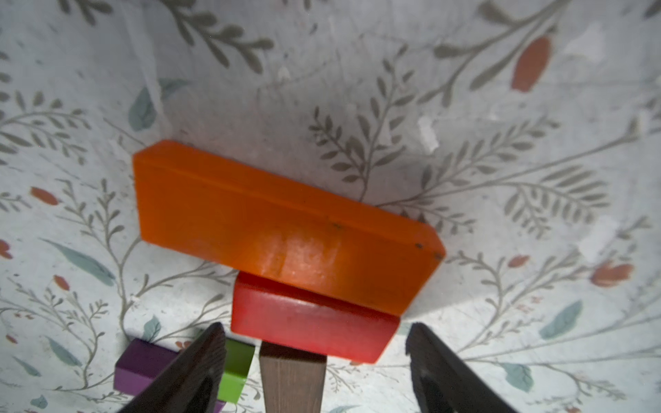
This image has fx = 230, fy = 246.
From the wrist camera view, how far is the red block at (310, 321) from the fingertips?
1.4 cm.

